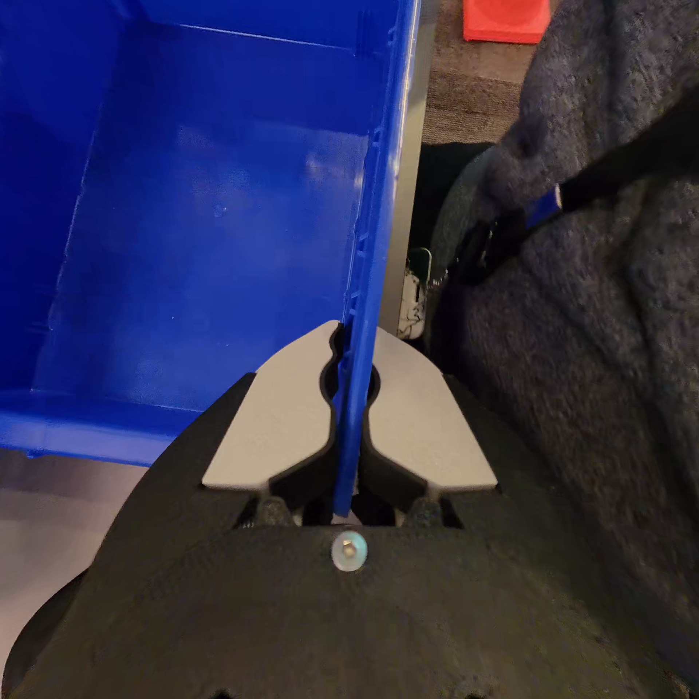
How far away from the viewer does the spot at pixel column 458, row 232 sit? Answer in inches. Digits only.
8.3
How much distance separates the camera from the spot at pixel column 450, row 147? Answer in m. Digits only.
0.296
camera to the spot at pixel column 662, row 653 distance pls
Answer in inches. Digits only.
4.2
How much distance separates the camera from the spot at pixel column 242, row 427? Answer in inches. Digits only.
3.0
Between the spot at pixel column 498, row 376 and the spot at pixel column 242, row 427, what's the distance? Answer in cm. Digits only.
12.7
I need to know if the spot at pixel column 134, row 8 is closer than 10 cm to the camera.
No.
